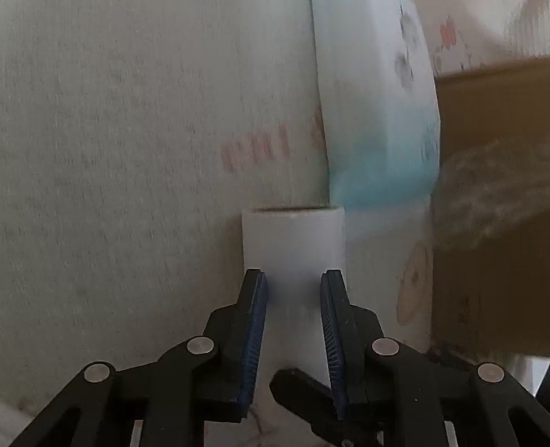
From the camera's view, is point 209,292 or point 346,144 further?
point 346,144

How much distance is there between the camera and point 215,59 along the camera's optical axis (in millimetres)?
138

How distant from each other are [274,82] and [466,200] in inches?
7.44

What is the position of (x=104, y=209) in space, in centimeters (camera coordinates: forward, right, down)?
(11.5, -6.2, -0.4)

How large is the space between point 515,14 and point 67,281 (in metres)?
0.654

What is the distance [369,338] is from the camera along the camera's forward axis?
89mm

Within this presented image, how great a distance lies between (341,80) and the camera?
6.70 inches

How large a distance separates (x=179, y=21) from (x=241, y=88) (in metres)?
0.042

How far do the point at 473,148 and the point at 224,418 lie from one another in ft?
0.870

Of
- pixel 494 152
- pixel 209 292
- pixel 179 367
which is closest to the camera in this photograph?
pixel 179 367

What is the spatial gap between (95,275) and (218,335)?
5.6 cm

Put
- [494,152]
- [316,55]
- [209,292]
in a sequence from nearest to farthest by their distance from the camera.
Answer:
[209,292] < [316,55] < [494,152]

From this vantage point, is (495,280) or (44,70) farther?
(495,280)

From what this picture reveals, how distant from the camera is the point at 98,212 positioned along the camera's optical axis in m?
0.113

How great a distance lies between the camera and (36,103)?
0.093 meters

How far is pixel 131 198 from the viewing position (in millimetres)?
121

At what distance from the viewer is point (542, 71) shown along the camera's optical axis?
0.185 meters

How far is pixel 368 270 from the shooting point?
22.1 cm

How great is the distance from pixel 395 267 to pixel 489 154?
11.8 centimetres

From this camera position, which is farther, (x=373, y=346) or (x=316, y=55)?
(x=316, y=55)

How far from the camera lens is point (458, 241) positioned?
0.264m

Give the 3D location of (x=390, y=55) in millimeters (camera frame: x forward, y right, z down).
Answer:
(156, 59, -86)

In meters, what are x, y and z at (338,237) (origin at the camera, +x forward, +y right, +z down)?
(0.131, 0.024, 0.006)
